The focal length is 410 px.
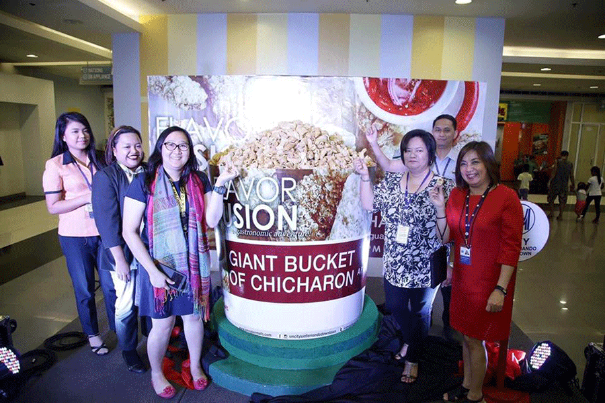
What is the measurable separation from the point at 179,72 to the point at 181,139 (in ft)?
9.67

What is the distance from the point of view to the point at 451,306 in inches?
92.0

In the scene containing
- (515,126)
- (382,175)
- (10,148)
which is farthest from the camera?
(515,126)

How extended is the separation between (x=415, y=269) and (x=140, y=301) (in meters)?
1.57

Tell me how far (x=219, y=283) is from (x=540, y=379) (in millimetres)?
2728

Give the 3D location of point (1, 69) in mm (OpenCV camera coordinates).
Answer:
(-6973, -3055, 9516)

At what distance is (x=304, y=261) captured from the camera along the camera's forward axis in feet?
8.18

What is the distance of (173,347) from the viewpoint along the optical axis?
2932 millimetres

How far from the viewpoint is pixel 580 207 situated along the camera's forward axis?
8.36 m

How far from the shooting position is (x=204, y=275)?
2.34 metres

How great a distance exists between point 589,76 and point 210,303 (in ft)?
36.0

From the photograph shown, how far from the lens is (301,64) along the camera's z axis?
468cm

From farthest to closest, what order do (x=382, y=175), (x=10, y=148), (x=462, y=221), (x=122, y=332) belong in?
(x=10, y=148), (x=382, y=175), (x=122, y=332), (x=462, y=221)

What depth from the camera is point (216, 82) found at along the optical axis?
11.3 feet

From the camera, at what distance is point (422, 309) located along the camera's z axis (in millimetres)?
2486

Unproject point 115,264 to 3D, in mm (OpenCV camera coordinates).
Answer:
(-1180, 400, 2594)

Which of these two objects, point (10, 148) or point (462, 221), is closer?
point (462, 221)

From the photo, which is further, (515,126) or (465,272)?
(515,126)

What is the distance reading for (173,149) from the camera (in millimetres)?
2180

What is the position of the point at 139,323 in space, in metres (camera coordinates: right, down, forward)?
(-1.35, 1.01, 3.41)

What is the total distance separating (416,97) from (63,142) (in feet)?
9.42

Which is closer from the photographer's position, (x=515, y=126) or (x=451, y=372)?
(x=451, y=372)

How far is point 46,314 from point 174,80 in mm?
2315
